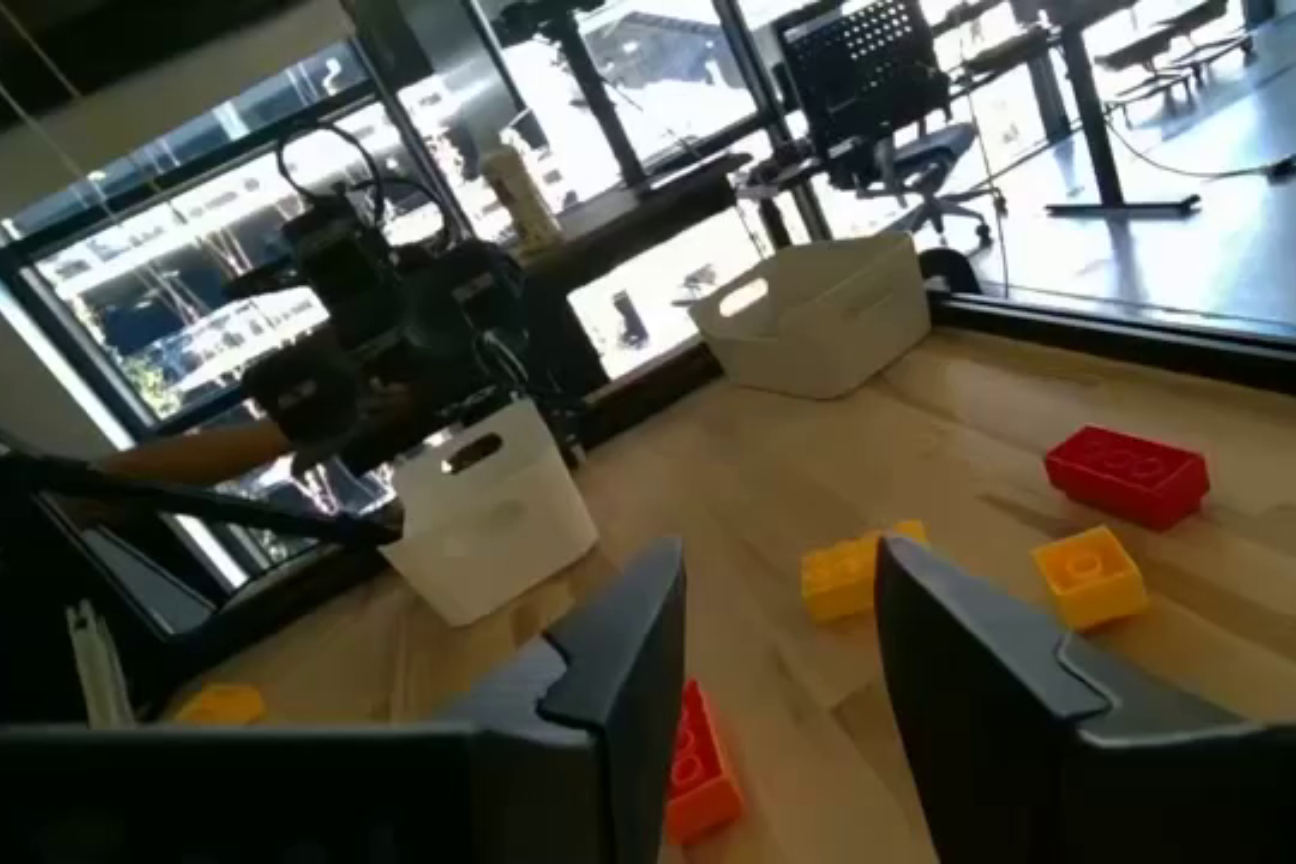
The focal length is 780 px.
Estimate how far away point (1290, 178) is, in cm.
261.9
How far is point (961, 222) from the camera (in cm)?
329.1
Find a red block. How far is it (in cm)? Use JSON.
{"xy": [1141, 478], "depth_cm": 34.0}
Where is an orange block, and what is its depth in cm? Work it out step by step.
Position in the image: (1088, 567)
Edge pixels: (1077, 537), (1106, 621)
Size in pixels = sqrt((1106 - 1077)^2 + (621 - 537)^2) = 89 px
True size: about 3.5 cm
Depth = focal length * true size / size in pixels = 780 * 3.5 / 89 = 30.7 cm
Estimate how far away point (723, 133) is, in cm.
323.6
